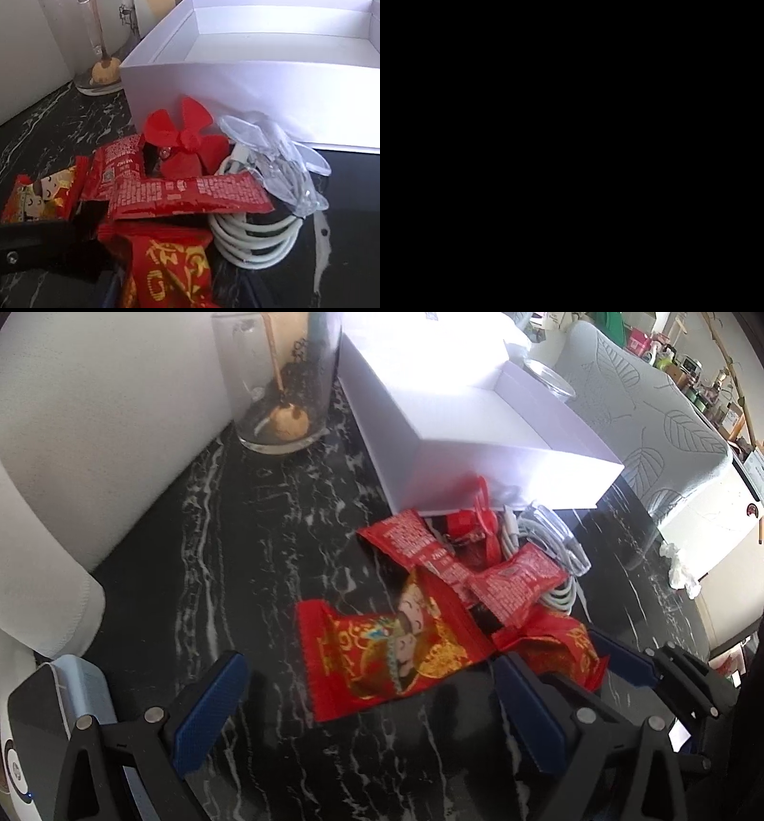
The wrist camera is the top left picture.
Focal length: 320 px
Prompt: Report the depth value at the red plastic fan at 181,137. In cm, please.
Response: About 17.6 centimetres from the camera.

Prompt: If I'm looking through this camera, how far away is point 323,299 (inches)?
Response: Around 4.7 inches.

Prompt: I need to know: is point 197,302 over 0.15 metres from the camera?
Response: Nope.

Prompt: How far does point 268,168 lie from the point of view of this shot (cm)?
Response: Somewhere near 15.1 centimetres.

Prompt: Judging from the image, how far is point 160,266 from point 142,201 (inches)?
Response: ~1.6 inches

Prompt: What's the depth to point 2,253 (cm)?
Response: Close to 8.7 centimetres.

